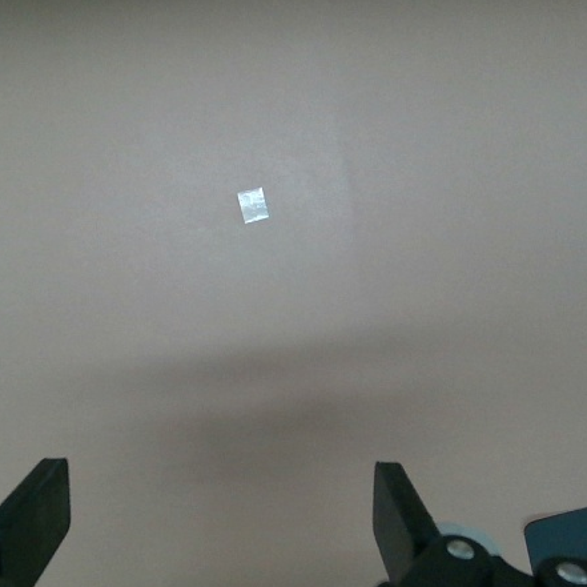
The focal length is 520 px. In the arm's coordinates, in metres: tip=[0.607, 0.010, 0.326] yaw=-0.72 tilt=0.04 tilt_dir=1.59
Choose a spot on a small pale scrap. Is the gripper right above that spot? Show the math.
Small pale scrap: at (253, 201)
Going straight down, the gripper lands at: (254, 321)
Gap right in the picture ≈ 0.001 m
Gap up in the picture ≈ 0.115 m
Picture right, in the arm's axes = (cos(yaw), sin(yaw)) = (cos(-0.72), sin(-0.72)) = (0.752, -0.659)
Picture up, in the arm's axes = (-sin(yaw), cos(yaw)) = (0.659, 0.752)
Move = gap right × picture right + gap up × picture up = 0.001 × (0.752, -0.659) + 0.115 × (0.659, 0.752) = (0.077, 0.086) m
Target = tip + move = (0.607, 0.010) + (0.077, 0.086) = (0.684, 0.096) m
Distance to move = √(0.077² + 0.086²) = 0.115 m
Lined up (within 0.02 m)? 0.115 ≥ 0.02, so no
